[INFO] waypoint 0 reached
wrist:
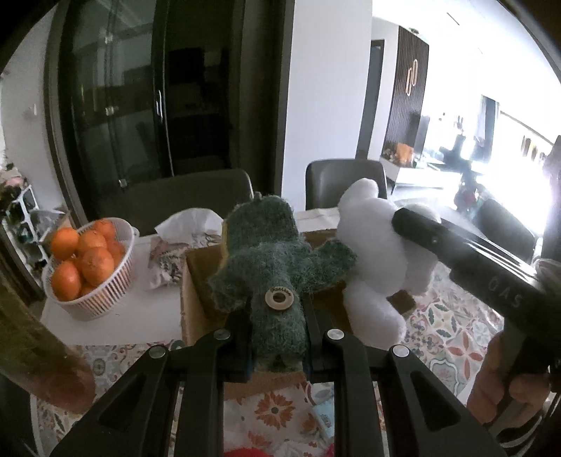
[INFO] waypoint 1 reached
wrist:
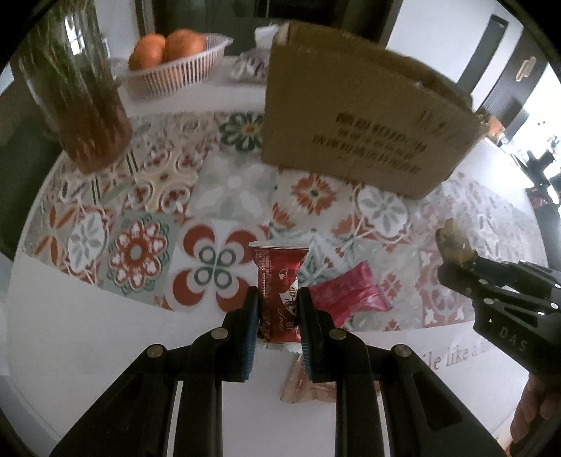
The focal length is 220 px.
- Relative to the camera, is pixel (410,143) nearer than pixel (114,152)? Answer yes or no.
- Yes.
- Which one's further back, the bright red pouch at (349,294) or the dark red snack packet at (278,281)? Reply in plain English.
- The bright red pouch, I'd say.
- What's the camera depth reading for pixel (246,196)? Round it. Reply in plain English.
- It's 23 cm away.
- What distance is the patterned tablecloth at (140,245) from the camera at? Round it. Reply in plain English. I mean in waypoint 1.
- I'd estimate 20 cm.
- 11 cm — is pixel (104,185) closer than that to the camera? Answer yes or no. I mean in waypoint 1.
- No.
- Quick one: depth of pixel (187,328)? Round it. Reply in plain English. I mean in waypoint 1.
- Roughly 17 cm.
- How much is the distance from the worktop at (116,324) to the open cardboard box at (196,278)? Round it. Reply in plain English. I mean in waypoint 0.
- approx 22 cm
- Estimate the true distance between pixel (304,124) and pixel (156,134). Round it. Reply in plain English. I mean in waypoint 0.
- 92 cm
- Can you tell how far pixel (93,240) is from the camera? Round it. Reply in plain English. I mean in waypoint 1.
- 19 cm or so.
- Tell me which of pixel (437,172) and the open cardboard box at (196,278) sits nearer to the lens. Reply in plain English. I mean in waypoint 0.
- The open cardboard box at (196,278).
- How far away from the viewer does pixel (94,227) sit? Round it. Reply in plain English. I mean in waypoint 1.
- It's 20 cm away.
